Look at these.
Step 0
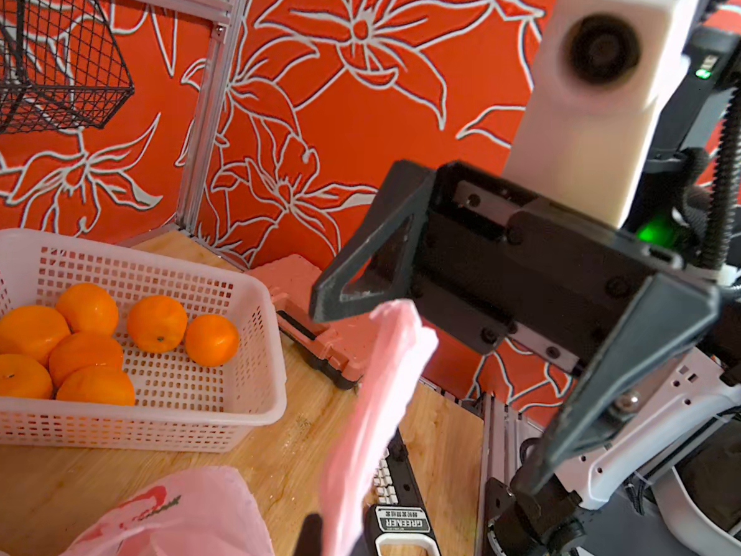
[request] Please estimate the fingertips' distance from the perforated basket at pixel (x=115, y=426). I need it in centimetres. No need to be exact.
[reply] roughly 40 cm
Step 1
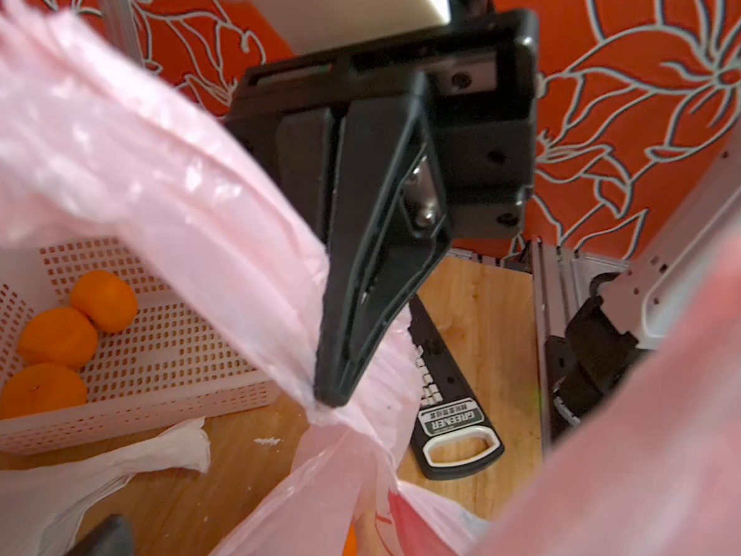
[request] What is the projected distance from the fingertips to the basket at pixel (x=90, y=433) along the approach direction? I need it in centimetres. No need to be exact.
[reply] roughly 25 cm
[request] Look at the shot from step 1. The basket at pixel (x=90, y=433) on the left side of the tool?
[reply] yes
